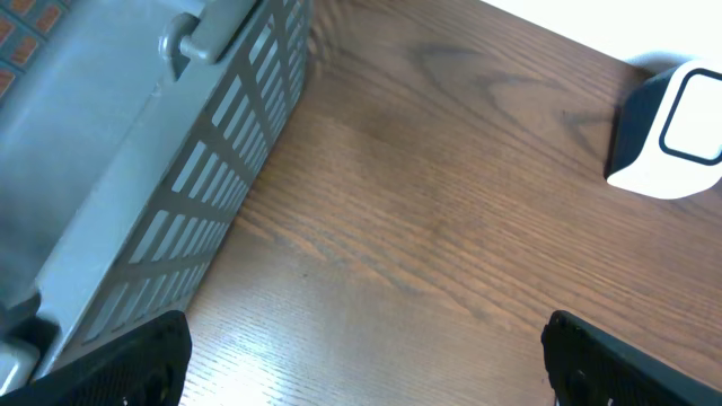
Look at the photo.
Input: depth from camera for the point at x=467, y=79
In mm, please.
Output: 421 mm, roughly.
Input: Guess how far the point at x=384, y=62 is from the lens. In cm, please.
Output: That's 41.5 cm.
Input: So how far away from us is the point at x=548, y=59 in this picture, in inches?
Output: That's 17.1 in.
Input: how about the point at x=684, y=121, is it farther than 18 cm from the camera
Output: Yes
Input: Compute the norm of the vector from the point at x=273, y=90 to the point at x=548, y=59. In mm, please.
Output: Approximately 346 mm.
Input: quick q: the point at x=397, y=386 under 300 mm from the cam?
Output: No
